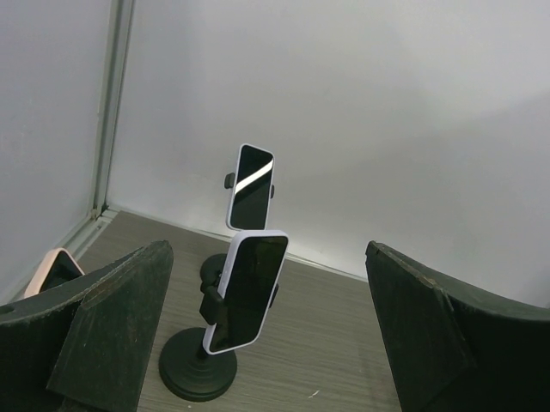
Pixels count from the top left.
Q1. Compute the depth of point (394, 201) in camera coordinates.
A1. Roughly 0.770 metres.

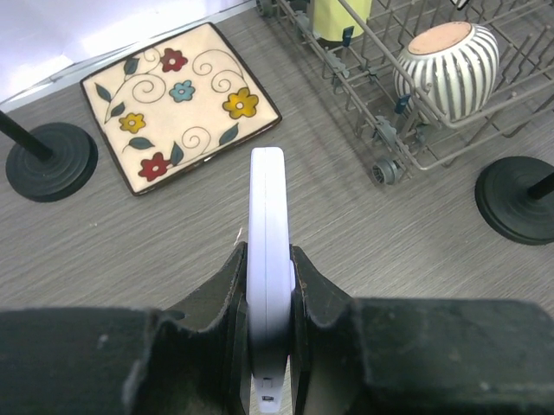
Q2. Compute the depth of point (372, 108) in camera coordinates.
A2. Roughly 0.450 metres.

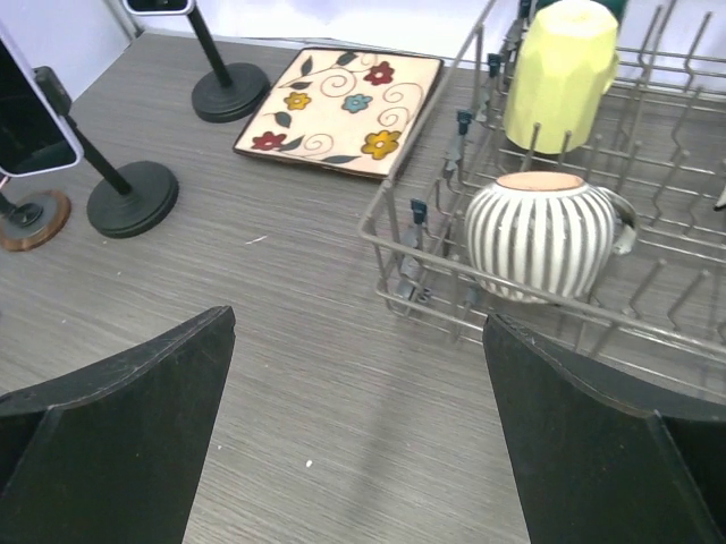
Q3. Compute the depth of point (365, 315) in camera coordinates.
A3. Roughly 0.417 metres.

